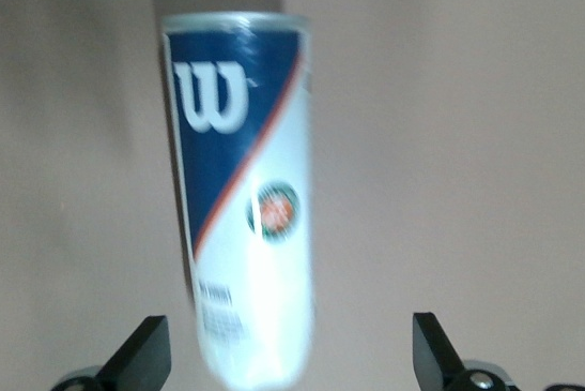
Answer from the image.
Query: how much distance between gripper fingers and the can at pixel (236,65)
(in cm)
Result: 11.4 cm
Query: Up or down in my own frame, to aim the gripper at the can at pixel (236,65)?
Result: up
